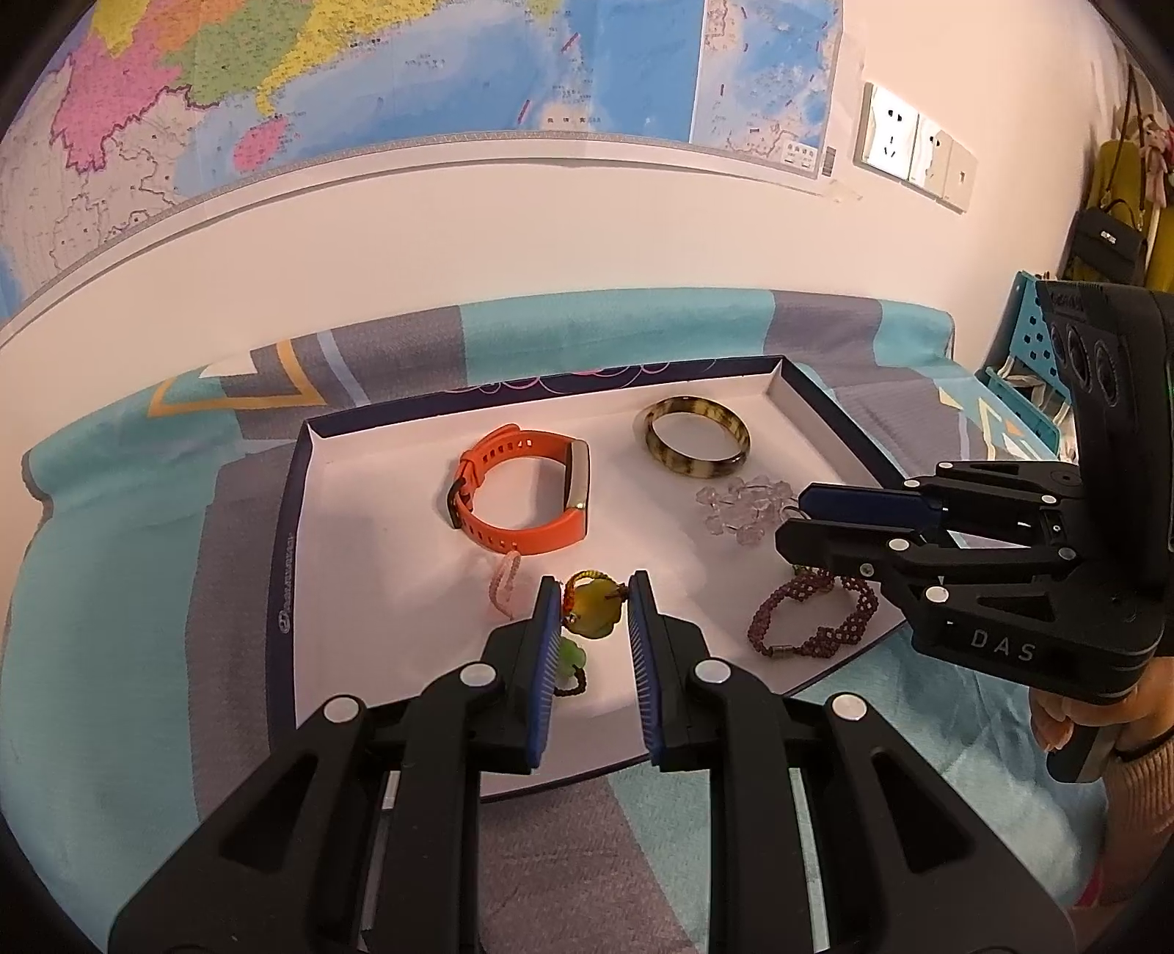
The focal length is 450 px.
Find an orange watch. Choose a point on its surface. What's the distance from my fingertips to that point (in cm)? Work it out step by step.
Where the fingertips would meet: at (589, 590), depth ~ 13.1 cm
Orange watch: at (507, 442), depth ~ 21.8 cm
Ahead = object depth - fingertip depth = 21.8 - 13.1 = 8.7 cm
Right of the fingertips ~ -4.1 cm
Down from the fingertips ~ -5.0 cm
Distance = sqrt(ahead**2 + right**2 + down**2) = sqrt(8.7**2 + (-4.1)**2 + (-5.0)**2) = 10.8 cm
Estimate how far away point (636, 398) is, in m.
0.26
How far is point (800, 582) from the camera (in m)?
0.18
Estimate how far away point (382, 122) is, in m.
0.18
